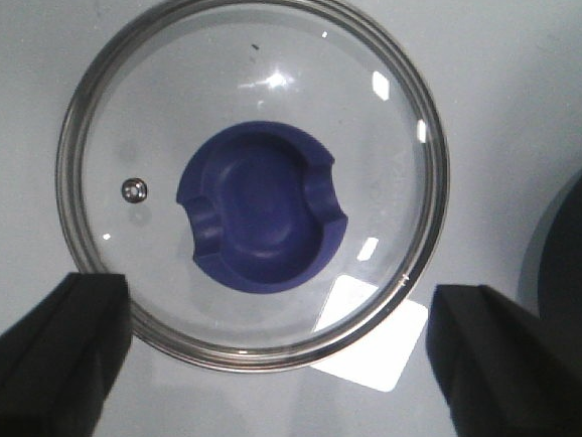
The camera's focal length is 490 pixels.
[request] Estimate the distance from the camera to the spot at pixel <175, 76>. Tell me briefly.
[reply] Estimated at 0.217 metres.
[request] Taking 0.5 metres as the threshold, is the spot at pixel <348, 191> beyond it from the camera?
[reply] no
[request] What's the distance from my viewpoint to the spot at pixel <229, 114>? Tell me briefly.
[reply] It's 0.222 metres away.
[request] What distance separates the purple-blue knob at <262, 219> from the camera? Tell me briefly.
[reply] 0.181 metres from the camera.
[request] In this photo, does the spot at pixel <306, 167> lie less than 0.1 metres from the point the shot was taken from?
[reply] no
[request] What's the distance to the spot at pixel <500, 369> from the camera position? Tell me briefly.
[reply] About 0.082 metres.
